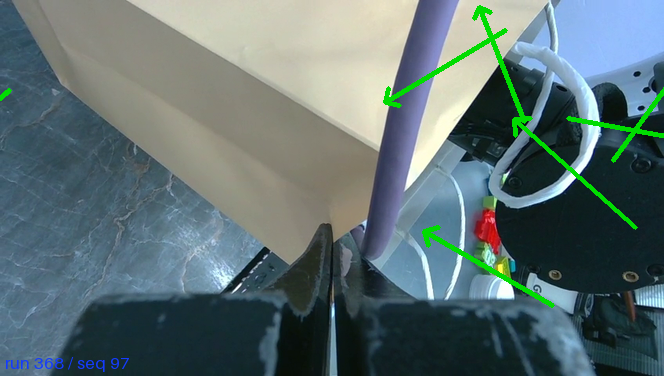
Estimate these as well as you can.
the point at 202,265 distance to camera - 32 centimeters
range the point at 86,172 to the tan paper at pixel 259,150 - 20 centimeters
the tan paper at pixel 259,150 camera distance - 15 centimeters
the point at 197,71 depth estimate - 14 centimeters
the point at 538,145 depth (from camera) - 13 centimeters
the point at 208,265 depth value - 32 centimeters
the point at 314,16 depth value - 13 centimeters
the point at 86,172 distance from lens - 26 centimeters
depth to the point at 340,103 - 12 centimeters
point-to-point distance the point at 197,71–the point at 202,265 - 23 centimeters
